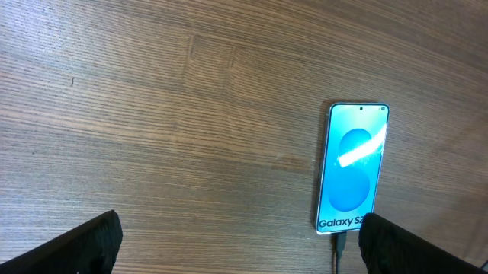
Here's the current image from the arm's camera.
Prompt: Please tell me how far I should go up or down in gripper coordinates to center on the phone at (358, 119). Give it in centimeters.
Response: down: 2.1

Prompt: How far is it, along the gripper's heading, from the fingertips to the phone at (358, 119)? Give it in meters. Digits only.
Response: 0.163

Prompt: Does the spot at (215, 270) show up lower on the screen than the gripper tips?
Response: yes

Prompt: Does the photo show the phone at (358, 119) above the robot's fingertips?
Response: yes

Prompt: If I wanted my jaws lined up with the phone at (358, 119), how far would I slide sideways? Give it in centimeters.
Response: right: 11.7

